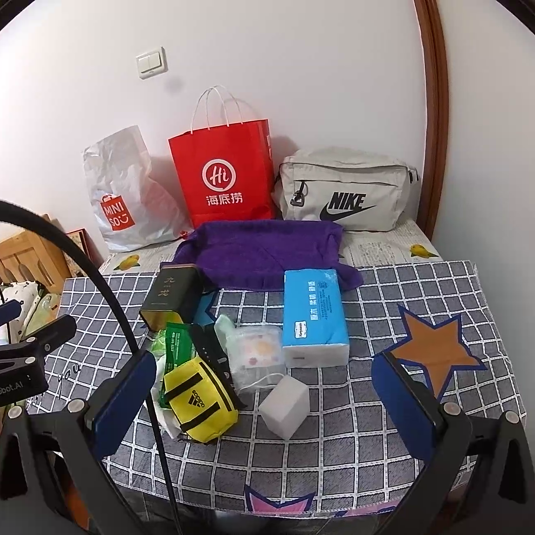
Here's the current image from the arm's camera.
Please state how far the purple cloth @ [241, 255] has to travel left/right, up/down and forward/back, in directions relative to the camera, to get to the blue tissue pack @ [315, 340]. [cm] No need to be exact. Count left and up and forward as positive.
[-11, -13, -26]
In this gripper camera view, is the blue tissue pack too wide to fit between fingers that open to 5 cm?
yes
